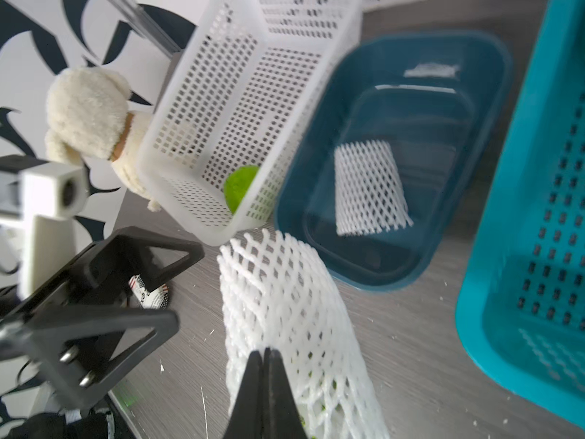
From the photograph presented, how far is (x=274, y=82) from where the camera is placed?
0.420 meters

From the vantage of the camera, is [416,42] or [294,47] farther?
[294,47]

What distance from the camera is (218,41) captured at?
0.395m

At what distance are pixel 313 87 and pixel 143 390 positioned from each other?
0.533 meters

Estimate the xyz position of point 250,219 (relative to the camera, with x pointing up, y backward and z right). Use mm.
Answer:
(0, -273, -48)

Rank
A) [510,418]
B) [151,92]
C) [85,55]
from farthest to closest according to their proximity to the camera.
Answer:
[151,92] → [85,55] → [510,418]

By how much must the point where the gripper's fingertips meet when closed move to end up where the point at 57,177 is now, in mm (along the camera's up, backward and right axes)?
(76, -45, -138)

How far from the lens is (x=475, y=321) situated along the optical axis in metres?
0.162

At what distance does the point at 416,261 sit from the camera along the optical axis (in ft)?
0.890

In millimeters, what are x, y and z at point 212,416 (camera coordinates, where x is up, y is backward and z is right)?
(-267, -345, -118)

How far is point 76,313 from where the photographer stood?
0.138 m

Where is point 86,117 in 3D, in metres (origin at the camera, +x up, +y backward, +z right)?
(0.141, -0.335, -0.305)

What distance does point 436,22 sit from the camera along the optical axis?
328mm

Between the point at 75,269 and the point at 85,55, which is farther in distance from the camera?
the point at 85,55

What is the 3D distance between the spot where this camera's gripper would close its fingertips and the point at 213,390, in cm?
33.8

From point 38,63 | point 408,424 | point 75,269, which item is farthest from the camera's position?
point 38,63

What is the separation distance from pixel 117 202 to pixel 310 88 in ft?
2.001

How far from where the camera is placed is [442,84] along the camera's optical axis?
0.961 ft

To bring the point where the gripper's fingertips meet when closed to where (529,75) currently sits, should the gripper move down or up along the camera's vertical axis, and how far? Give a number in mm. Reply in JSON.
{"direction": "up", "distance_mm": 136}

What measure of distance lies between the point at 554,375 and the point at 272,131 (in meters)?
0.377

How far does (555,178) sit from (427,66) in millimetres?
154

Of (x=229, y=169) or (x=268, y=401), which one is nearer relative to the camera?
(x=268, y=401)

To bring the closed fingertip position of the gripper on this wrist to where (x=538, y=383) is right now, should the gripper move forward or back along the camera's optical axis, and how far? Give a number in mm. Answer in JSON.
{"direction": "forward", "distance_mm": 51}

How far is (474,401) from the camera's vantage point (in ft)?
0.768

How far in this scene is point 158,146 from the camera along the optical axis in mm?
395

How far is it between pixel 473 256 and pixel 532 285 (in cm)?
11.3

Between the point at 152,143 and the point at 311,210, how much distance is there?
28.3cm
